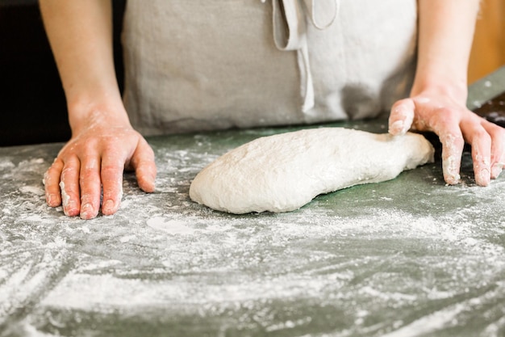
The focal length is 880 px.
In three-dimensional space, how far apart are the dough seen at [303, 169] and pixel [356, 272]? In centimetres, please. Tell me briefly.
The real-world distance between the dough seen at [303, 169] and pixel [356, 272] is approximately 23 cm.
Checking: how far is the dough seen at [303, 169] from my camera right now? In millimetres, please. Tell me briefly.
The range from the camera to the dough seen at [303, 169] is 1209 mm.
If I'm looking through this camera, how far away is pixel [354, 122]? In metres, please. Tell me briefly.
Looking through the camera, pixel [354, 122] is about 1.56 m away.
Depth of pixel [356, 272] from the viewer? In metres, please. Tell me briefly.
From the viewpoint of this photo, pixel [356, 272] is 1.02 m away.
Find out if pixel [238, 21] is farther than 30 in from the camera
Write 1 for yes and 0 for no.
1
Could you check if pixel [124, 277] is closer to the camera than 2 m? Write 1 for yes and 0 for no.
1
